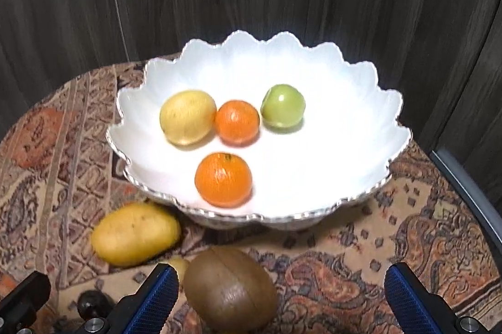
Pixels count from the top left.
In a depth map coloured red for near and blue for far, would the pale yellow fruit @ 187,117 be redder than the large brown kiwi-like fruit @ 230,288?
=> No
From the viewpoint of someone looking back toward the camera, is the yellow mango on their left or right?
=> Right
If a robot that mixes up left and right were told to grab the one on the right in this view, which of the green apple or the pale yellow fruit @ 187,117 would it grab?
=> The pale yellow fruit
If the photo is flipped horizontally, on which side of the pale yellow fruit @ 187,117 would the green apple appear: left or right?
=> Left
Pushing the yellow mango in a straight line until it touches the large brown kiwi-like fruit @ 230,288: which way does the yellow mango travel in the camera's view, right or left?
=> Right
